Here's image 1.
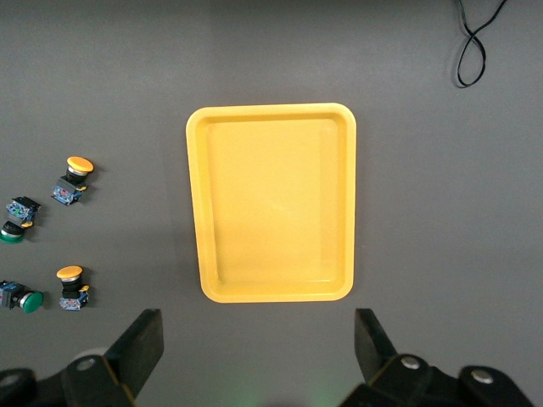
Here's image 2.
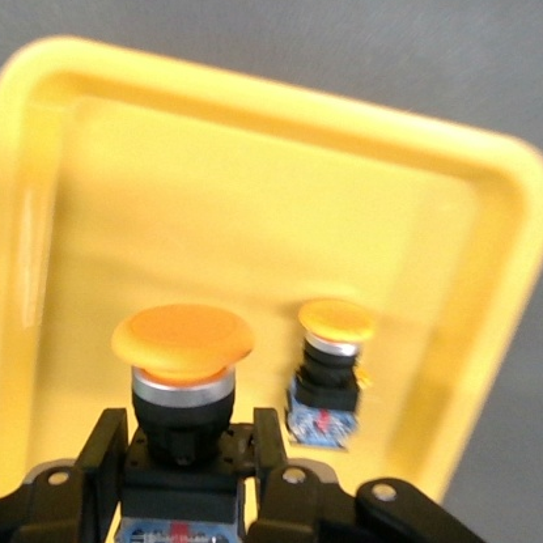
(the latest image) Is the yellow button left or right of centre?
left
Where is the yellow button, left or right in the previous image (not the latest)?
left
